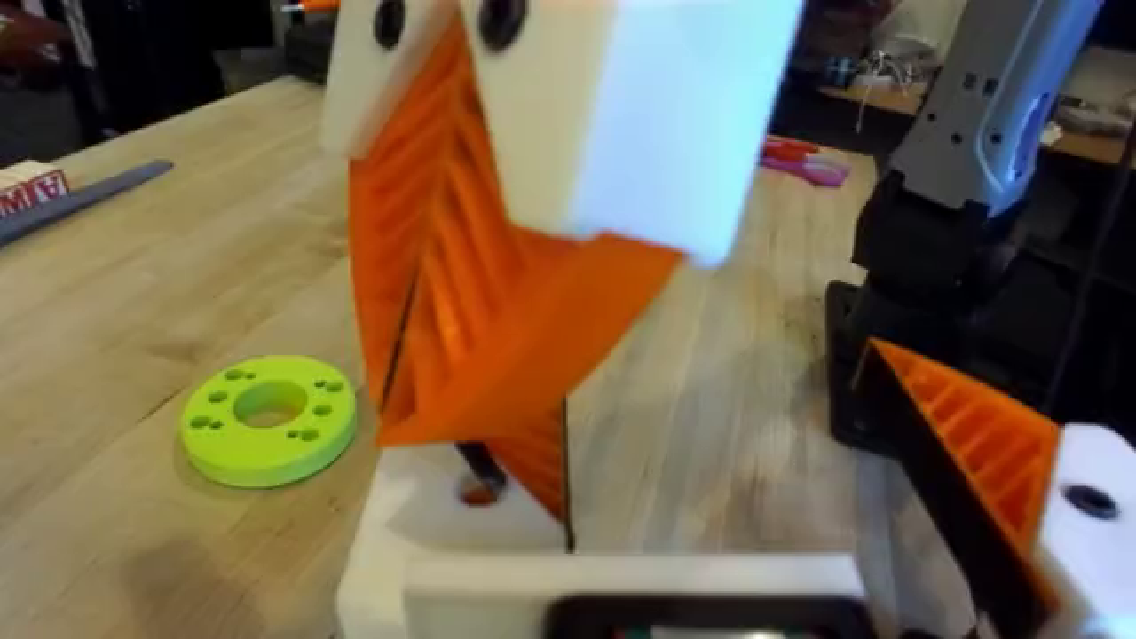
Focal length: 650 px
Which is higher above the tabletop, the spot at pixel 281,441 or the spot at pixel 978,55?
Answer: spot at pixel 978,55
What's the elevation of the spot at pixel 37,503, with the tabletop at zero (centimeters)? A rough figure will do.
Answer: 0
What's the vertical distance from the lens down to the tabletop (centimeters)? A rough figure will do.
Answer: 28
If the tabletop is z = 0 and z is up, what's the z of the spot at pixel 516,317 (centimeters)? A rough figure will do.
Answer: 23
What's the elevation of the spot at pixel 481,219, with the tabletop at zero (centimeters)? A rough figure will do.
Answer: 24
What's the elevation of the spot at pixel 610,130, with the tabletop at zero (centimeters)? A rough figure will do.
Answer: 26
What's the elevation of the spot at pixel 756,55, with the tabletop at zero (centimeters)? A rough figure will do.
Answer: 27
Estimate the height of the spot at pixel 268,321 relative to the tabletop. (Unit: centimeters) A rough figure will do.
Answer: 0
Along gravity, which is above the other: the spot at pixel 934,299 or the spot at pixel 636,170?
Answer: spot at pixel 636,170
